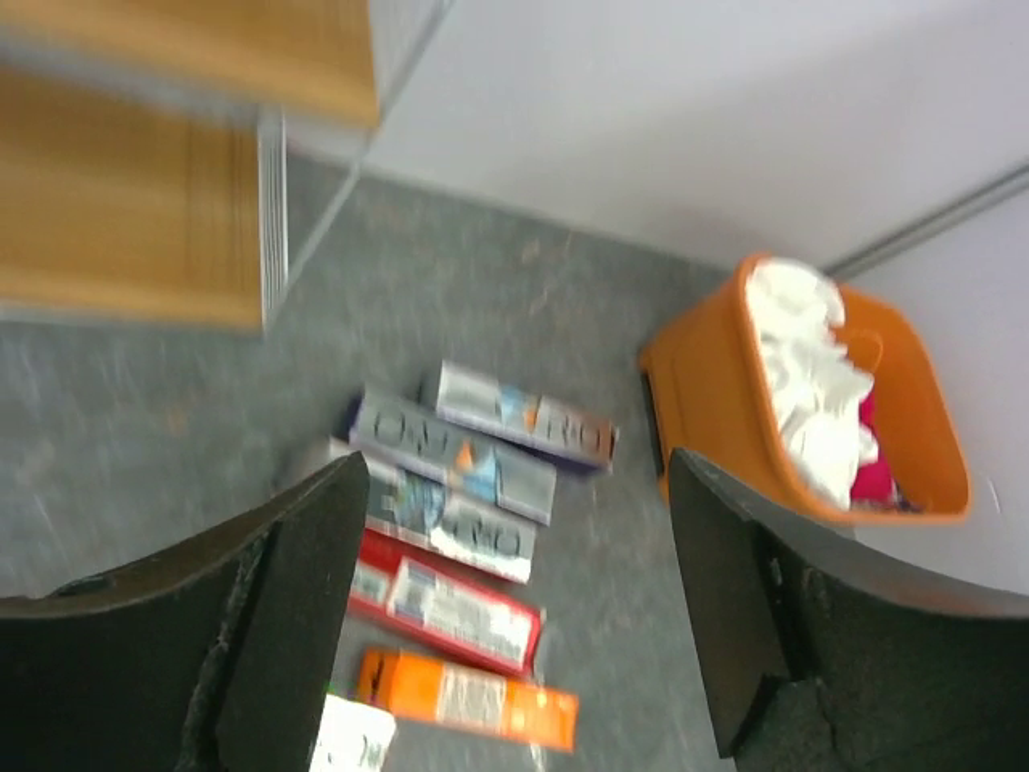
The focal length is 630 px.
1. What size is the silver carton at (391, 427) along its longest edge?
Roughly 7.3 in
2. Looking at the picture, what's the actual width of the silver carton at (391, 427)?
Roughly 1.9 in
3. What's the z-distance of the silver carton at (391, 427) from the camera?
Roughly 19.3 in
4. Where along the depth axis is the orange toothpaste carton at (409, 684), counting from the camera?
Roughly 17.2 in
